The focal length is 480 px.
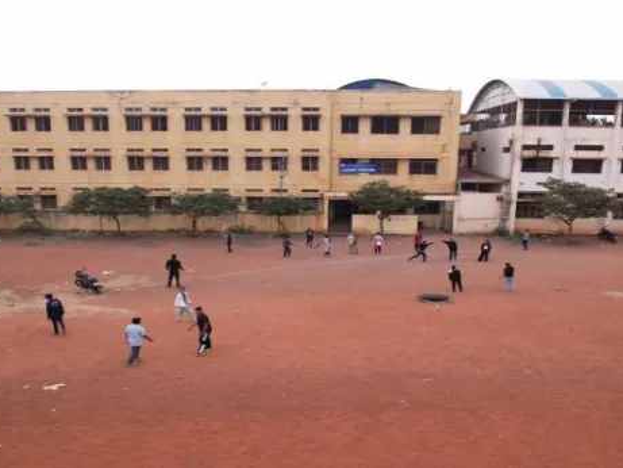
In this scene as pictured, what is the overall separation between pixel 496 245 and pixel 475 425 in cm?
2169

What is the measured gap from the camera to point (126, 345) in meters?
12.0

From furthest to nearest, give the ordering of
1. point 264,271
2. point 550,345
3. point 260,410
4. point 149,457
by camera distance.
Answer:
point 264,271 > point 550,345 > point 260,410 > point 149,457

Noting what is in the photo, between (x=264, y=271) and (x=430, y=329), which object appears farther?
(x=264, y=271)

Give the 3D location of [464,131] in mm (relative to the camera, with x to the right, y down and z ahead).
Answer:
(13866, -9274, 44090)

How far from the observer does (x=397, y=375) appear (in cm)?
1023

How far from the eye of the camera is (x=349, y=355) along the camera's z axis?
37.2ft

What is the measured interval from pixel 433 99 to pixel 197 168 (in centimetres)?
1634

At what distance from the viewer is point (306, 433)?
315 inches

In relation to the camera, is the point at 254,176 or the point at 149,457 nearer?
the point at 149,457

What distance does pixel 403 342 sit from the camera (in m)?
12.2

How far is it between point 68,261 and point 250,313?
13.0 metres

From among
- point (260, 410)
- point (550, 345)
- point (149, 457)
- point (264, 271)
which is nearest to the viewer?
point (149, 457)

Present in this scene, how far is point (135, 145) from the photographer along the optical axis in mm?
32636

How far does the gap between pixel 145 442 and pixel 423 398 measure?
5.01 metres

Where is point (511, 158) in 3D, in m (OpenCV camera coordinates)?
(13.06, -4.90, 31.73)

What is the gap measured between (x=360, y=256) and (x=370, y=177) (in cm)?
922

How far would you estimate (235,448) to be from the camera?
7585 millimetres

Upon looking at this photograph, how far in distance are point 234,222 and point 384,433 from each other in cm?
2588

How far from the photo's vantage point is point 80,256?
81.2 feet

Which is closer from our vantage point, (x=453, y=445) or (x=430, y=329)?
(x=453, y=445)

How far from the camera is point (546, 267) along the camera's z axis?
22.3 metres

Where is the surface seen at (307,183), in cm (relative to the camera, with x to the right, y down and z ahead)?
(-28, -344, 3290)
